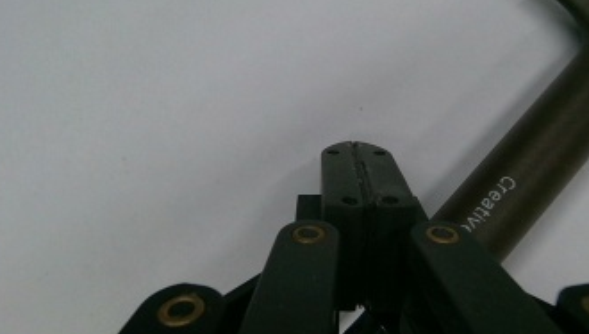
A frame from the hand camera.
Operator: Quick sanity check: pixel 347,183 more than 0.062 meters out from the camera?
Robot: yep
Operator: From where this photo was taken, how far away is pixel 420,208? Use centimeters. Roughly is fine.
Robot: 8
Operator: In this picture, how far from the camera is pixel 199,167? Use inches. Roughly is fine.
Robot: 5
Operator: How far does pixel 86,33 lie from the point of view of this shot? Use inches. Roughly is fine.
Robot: 6
